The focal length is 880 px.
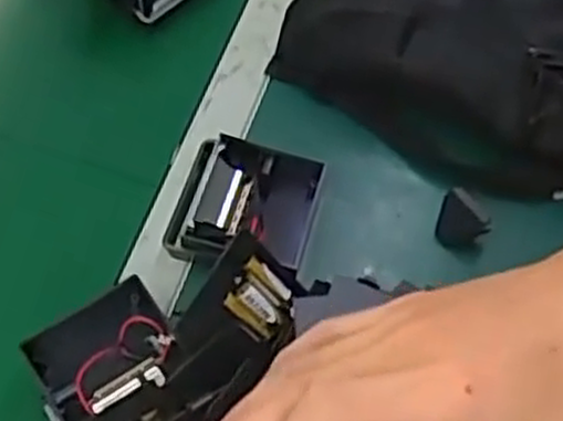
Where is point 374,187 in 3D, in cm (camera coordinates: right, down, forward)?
(6.9, -1.7, 64.8)

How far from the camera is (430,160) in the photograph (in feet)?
2.135

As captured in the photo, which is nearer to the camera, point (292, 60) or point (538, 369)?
point (538, 369)

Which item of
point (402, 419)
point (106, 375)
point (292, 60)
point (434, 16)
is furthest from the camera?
point (292, 60)

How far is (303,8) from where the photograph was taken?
668mm

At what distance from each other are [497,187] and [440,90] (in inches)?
3.40

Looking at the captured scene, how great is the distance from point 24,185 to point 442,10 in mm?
442

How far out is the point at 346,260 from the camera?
631mm

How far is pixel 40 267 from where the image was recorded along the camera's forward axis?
863 millimetres

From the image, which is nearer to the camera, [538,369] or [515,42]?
[538,369]

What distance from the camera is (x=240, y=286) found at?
0.555 meters

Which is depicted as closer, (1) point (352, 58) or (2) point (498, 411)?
(2) point (498, 411)

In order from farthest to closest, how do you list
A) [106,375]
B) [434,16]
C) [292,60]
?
[292,60], [434,16], [106,375]

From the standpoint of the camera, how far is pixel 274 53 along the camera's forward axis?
0.699 meters

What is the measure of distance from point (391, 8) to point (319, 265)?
190 millimetres

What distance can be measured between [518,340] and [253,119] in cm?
39.7

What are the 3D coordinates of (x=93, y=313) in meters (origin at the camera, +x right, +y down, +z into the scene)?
(-0.120, 0.065, 0.562)

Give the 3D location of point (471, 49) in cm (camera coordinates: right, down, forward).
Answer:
(13.5, -11.4, 61.4)

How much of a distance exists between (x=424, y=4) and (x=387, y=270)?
0.189m

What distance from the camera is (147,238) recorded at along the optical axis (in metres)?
0.617

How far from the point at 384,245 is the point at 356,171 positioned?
6.0cm

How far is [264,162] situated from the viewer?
2.021ft

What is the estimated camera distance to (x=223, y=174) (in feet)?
2.005
